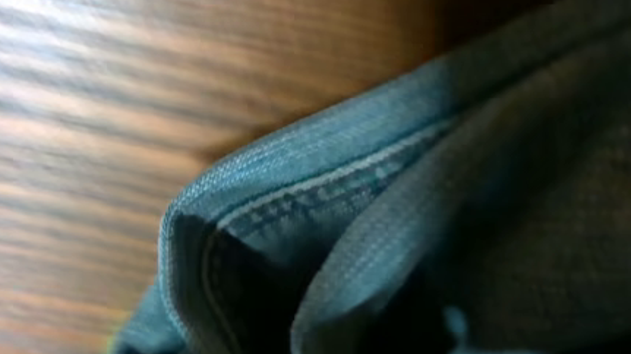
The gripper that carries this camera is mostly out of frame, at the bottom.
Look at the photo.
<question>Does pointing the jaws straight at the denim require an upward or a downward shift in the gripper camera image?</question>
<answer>up</answer>
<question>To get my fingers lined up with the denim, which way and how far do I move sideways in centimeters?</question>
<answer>3.9 cm to the right</answer>
